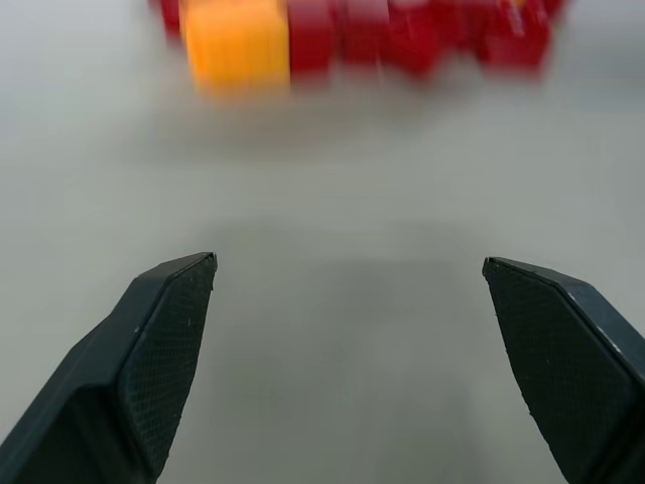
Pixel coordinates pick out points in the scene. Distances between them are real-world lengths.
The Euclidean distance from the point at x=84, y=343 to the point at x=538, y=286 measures 8 cm.
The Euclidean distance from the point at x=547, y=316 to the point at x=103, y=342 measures 8 cm.
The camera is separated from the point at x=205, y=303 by 9 cm.
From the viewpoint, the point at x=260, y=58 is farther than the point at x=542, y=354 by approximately 10 cm.
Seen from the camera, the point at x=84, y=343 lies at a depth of 6 cm.
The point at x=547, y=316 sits 7 cm from the camera.
